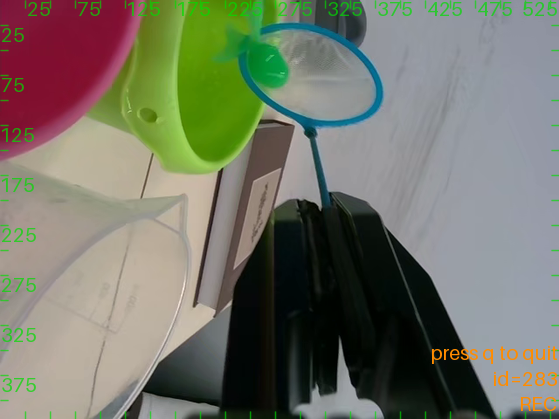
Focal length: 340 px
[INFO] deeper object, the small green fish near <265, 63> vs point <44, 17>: The small green fish near <265, 63>
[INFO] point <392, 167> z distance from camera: 63.7 cm
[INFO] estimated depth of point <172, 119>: 13.8 cm
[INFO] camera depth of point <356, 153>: 65.1 cm
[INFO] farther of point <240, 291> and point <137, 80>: Point <137, 80>
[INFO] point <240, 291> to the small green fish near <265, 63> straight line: 13.5 cm
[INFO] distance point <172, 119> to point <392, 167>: 56.1 cm
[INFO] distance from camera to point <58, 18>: 11.4 cm
